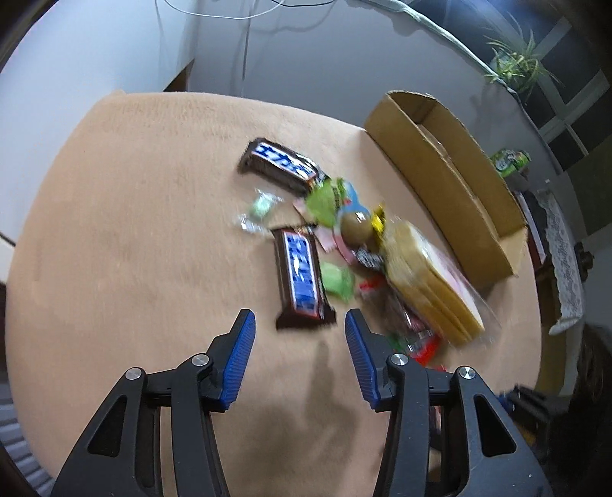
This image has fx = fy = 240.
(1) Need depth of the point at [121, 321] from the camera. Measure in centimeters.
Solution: approximately 12.2cm
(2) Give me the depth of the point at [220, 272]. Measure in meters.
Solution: approximately 0.158m
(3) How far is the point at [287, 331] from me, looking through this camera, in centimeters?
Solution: approximately 15.8cm
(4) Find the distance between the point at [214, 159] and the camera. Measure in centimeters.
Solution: approximately 18.7cm
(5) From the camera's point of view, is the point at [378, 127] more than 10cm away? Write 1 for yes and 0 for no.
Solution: 1
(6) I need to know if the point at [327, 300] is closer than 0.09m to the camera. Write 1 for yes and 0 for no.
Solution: 0
